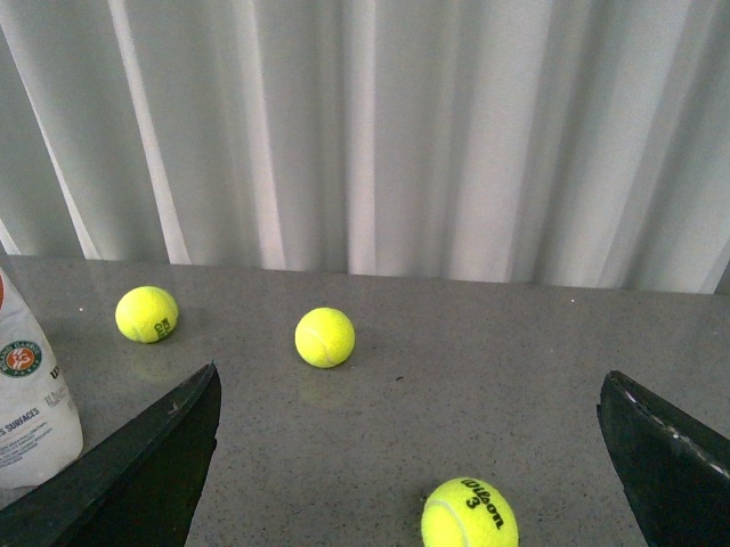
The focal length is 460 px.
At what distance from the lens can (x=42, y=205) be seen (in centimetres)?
72.1

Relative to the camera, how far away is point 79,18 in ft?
1.84

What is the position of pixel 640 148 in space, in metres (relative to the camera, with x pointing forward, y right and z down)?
(0.585, 0.357, -0.170)

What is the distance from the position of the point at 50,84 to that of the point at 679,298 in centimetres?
92.6

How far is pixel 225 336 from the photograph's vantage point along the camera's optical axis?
57.5 cm

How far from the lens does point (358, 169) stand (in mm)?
629

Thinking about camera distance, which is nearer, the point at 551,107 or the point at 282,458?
the point at 282,458

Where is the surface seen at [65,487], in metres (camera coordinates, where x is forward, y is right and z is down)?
(0.065, -0.043, 0.030)

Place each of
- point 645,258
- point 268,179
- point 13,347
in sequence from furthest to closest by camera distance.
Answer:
point 645,258 > point 268,179 > point 13,347

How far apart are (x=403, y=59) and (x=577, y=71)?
225mm

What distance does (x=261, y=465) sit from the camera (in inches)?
16.09

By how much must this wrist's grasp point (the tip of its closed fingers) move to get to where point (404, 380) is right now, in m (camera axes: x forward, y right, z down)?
(0.408, 0.036, 0.091)

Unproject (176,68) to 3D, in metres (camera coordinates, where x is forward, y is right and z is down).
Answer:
(0.580, -0.244, -0.271)

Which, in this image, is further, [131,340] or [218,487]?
[131,340]

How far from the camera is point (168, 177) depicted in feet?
2.11

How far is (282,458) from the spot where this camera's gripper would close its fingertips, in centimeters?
35.5

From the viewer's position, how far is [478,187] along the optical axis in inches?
25.26

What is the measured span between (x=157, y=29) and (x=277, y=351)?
16.53 inches

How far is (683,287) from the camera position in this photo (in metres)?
0.69

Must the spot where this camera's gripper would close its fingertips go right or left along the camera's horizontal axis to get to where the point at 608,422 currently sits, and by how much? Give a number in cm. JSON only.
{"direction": "right", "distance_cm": 4.4}

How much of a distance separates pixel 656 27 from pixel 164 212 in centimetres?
68.3

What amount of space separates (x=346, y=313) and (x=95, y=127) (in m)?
0.45

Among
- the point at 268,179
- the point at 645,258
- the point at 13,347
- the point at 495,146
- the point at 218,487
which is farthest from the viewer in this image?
the point at 645,258

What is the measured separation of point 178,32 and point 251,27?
10.2 cm

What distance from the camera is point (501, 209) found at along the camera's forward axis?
0.65 m

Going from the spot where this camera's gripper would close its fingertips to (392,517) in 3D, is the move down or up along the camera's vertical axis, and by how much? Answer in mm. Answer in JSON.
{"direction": "down", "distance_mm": 172}

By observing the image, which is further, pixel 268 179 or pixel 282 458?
pixel 268 179
